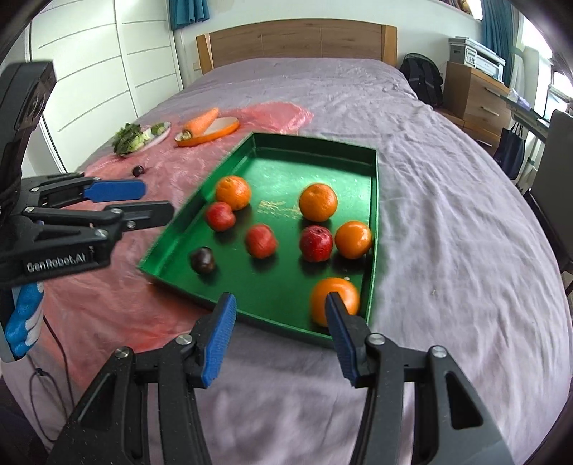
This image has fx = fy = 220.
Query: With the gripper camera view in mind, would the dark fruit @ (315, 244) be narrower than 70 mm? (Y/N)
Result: Y
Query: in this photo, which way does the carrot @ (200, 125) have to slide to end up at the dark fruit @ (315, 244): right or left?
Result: right
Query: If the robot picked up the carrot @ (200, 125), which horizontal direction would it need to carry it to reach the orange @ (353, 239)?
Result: right
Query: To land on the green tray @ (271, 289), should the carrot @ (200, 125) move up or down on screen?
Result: down
